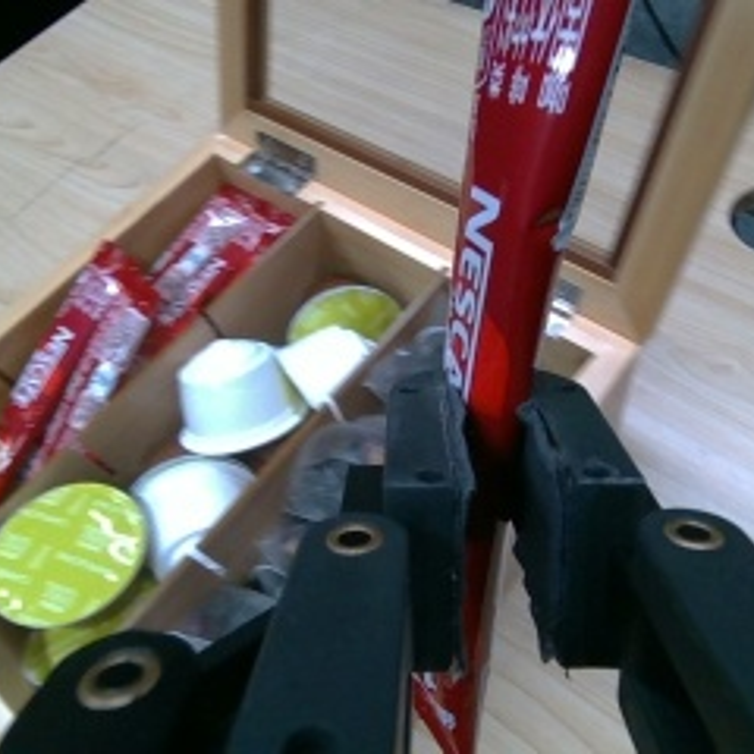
**Question:** Does the width of the white cup @ <240, 400> exceed 7 centimeters? Write 1 for yes and 0 for no.
**Answer:** 0

**Question:** Tell me the distance between the camera and the white cup @ <240, 400>. Use centimetres. Reply in plain English.
**Answer:** Approximately 25.8 centimeters.

